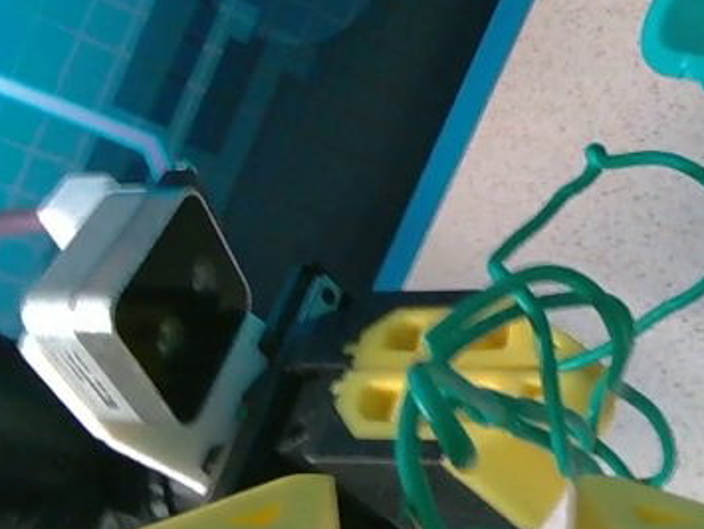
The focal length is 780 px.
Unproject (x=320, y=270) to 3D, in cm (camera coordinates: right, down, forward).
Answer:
(-0.9, 0.2, 24.8)

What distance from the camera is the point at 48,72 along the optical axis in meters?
0.679

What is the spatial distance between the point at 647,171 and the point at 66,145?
48.9 cm

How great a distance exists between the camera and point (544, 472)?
17.1 cm

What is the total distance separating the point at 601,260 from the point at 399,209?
334 millimetres

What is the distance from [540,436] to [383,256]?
2.149 feet

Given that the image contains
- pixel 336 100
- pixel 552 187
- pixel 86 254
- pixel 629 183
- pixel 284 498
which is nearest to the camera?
pixel 284 498

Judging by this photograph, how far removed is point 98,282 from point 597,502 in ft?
0.377

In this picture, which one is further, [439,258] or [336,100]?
[336,100]

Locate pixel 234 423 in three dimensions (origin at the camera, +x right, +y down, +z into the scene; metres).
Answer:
(-0.030, 0.041, 0.211)

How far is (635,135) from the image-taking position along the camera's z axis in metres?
0.509

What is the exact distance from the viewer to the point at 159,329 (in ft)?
0.571

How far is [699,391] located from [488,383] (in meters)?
0.270

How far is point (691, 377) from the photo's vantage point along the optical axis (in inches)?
15.99

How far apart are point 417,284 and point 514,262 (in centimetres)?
14.4

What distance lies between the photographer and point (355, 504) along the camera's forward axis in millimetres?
197

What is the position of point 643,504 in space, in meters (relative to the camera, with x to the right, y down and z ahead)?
(0.030, 0.025, 0.078)

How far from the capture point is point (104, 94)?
696 millimetres

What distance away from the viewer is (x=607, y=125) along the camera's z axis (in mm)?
539

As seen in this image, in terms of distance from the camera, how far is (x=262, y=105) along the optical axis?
738mm

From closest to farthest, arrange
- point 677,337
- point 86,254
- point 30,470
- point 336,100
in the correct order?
point 86,254
point 30,470
point 677,337
point 336,100

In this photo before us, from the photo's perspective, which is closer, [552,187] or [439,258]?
[552,187]

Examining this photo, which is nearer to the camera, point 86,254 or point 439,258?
point 86,254
